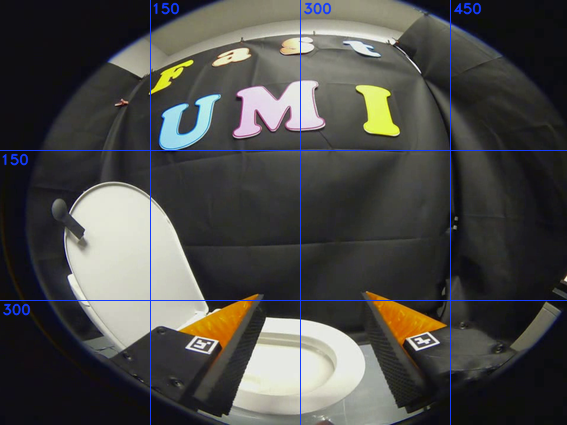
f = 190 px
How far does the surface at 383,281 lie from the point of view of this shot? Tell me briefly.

About 655 millimetres.

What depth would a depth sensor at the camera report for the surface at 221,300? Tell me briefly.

714 millimetres or so.

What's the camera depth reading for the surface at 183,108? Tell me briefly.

Somewhere near 723 millimetres.

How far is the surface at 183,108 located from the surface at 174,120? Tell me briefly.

About 80 millimetres, straight-line.

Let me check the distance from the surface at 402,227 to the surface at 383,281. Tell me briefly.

Best guess: 262 millimetres.

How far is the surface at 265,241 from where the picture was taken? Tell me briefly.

The surface at 265,241 sits about 692 millimetres away.

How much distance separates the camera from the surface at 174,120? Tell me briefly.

I'd estimate 727 millimetres.

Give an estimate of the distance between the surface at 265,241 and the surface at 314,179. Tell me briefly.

That's roughly 308 millimetres.

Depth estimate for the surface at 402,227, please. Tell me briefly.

641 millimetres or so.

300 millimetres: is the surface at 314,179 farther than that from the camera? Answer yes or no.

Yes

